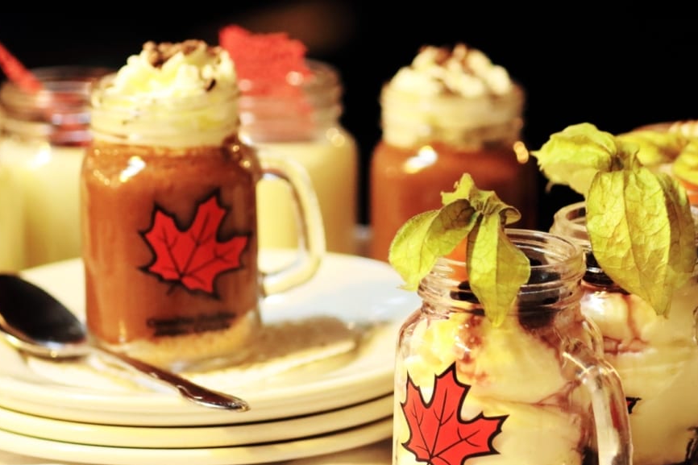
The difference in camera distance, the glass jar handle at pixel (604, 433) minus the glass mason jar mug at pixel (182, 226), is -10.3 centimeters.
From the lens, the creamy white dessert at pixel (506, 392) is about 51.1 centimeters away.
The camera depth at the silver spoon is 64.4 centimeters.
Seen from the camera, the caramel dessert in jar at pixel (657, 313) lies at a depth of 53.0 centimeters.
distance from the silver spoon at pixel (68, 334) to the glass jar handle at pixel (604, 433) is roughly 21.3 centimeters
